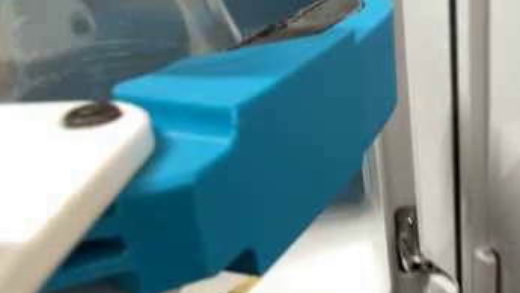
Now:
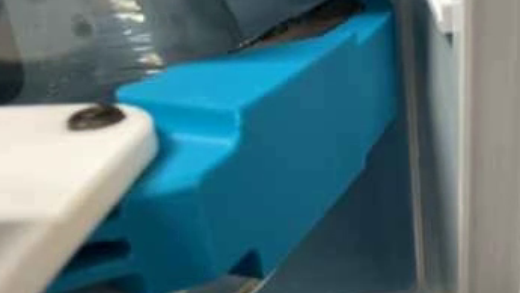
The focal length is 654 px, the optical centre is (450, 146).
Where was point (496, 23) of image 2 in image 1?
out of view
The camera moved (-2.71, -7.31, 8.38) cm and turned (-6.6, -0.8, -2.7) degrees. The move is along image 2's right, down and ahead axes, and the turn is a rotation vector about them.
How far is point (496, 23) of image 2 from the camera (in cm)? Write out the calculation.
Same point in image 1: out of view, so can't triangulate
Depth by eye ≈ 12.3 cm
